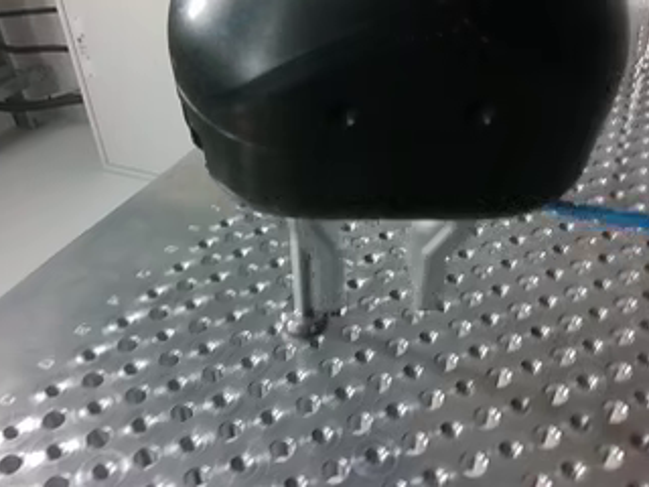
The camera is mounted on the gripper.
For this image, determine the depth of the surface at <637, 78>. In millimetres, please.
About 462 mm.
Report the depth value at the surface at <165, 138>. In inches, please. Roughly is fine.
About 64 in.
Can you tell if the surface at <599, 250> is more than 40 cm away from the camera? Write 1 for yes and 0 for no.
0
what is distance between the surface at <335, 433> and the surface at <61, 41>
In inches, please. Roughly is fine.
About 76 in.
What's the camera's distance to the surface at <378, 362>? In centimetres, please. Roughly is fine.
About 24 cm.
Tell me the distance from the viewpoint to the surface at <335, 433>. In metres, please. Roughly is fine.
About 0.21 m.
